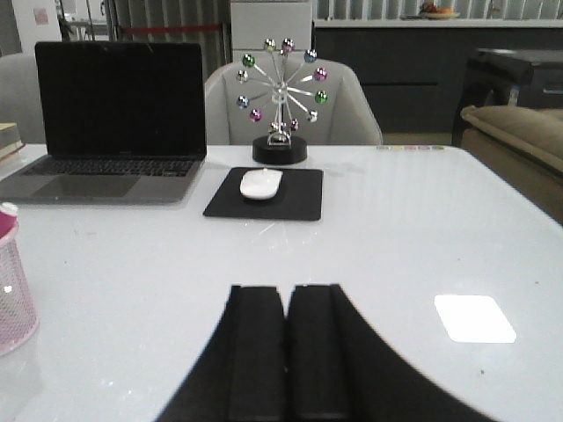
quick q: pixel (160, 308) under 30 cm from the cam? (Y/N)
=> N
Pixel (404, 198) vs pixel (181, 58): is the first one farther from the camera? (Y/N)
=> N
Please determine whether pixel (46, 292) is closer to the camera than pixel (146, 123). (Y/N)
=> Y
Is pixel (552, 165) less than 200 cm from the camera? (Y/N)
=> Y
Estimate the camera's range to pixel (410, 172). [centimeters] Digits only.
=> 76.0
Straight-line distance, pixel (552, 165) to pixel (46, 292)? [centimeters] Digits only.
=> 120.8
